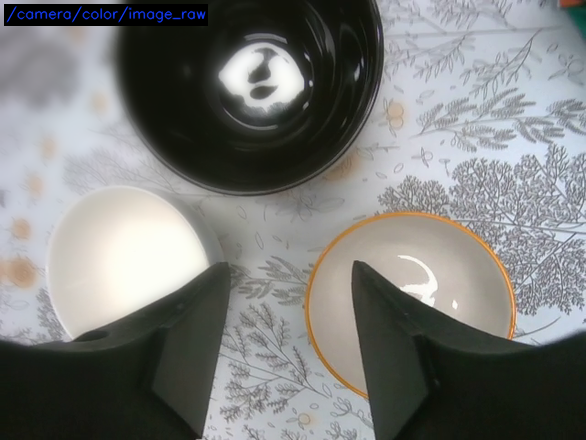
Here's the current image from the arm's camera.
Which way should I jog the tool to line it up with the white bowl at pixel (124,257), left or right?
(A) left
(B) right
A
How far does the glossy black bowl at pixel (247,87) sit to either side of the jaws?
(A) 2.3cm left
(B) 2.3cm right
A
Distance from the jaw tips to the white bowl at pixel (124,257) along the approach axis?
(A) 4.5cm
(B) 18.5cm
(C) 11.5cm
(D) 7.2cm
D
